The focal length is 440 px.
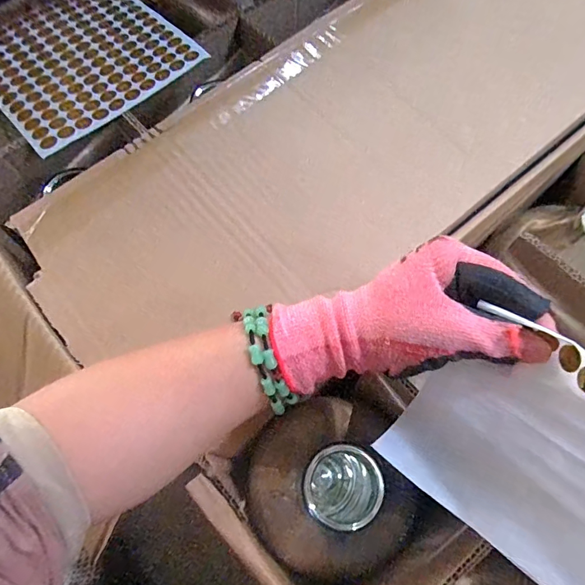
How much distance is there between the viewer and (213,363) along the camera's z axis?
0.23 m

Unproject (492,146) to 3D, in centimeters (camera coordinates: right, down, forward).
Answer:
(16.1, -11.6, 35.2)

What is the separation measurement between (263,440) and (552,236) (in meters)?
0.29

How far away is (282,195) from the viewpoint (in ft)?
1.14

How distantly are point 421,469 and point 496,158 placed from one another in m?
0.25

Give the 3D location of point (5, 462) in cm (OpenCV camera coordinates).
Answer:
(-13.2, 7.9, 20.1)

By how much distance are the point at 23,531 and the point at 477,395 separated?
24.2 cm

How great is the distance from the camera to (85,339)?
0.979 feet

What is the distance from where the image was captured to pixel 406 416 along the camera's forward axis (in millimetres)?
269

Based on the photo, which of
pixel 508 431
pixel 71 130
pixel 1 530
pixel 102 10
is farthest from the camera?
pixel 102 10

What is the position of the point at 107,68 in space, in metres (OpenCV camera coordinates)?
(-0.164, -0.198, 0.400)

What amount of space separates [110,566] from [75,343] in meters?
0.39

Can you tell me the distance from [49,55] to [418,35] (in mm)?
330

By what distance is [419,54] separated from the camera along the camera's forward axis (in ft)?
1.27

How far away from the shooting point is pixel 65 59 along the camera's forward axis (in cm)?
40.5

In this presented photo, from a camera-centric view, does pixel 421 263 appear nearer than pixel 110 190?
Yes

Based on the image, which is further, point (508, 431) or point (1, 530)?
point (508, 431)

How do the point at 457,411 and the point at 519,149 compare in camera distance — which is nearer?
the point at 457,411

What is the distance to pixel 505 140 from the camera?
35.3 cm

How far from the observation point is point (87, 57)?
1.322 feet

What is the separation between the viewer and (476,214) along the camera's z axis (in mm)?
336

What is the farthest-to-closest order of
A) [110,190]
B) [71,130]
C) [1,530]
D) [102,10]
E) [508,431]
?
1. [102,10]
2. [71,130]
3. [110,190]
4. [508,431]
5. [1,530]

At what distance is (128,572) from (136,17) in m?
0.62
